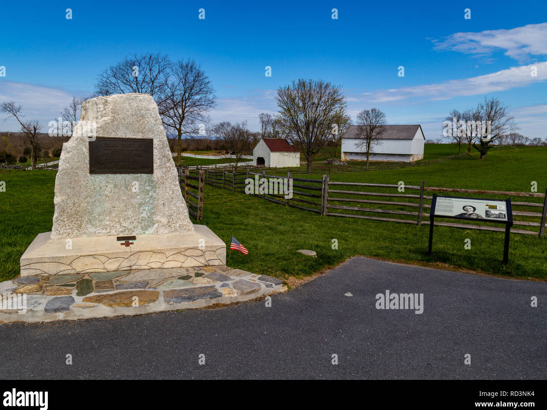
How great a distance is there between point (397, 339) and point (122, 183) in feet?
15.7

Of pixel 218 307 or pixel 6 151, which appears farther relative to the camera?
pixel 6 151

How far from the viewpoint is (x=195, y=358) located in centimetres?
353

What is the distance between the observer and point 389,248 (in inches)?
334

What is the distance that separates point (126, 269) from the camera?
574 cm

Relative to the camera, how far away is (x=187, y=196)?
46.8 feet

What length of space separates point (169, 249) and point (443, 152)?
82.9 meters

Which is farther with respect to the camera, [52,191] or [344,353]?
[52,191]

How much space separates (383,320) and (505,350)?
131 cm

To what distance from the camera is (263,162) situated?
59.3 m

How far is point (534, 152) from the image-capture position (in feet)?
202

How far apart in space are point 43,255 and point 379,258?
627 centimetres

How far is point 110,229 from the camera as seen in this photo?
594 centimetres

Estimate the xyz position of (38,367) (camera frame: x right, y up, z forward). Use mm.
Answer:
(-2255, -1560, 3325)

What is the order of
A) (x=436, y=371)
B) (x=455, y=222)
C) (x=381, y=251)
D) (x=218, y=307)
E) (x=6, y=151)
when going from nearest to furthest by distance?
(x=436, y=371) → (x=218, y=307) → (x=381, y=251) → (x=455, y=222) → (x=6, y=151)

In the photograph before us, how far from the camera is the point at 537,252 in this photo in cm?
816

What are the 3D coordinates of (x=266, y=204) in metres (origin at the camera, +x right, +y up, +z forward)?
(-0.31, 0.03, 16.26)

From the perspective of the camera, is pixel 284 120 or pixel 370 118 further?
pixel 370 118

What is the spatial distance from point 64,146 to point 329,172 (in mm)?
39771

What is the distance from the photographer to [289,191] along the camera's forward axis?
612 inches

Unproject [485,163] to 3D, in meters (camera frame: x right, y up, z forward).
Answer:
(29.07, 5.75, 48.73)

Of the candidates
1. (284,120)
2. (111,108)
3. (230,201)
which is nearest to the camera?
(111,108)

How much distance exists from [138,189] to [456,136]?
71.3 metres
